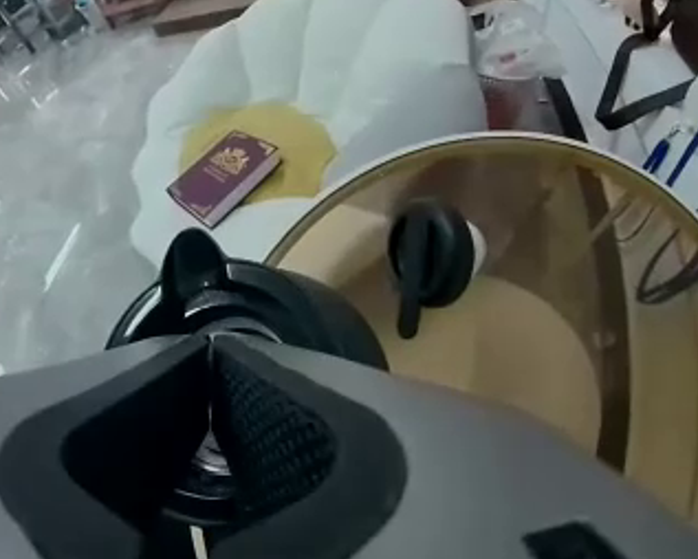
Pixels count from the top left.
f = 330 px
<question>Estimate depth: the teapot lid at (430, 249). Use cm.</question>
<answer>Around 28.4 centimetres.</answer>
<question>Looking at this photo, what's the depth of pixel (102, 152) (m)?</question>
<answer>It's 1.065 metres away.</answer>
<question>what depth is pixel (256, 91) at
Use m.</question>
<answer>I'd estimate 0.789 metres.</answer>
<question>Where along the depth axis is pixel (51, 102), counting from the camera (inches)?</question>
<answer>I'd estimate 50.6 inches.</answer>
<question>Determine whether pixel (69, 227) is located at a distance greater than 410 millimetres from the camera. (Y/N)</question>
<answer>Y</answer>
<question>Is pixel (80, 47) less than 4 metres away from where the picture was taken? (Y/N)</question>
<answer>Y</answer>
